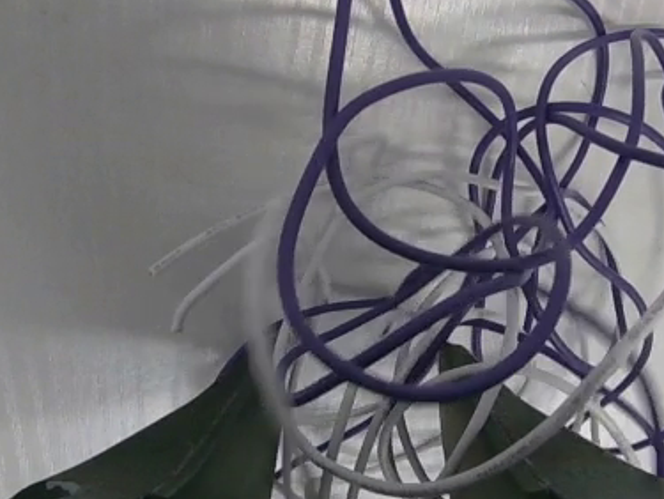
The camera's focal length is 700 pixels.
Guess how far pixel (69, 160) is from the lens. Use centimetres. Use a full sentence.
From the viewpoint of this photo, pixel (69, 160) is 12.0 cm away.

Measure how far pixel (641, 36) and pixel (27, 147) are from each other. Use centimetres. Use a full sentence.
The actual distance between pixel (641, 36) and pixel (27, 147) is close to 11.7 cm.

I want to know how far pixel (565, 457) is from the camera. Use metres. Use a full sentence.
The camera sees pixel (565, 457) at a depth of 0.083 m.

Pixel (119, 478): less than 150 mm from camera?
Yes.

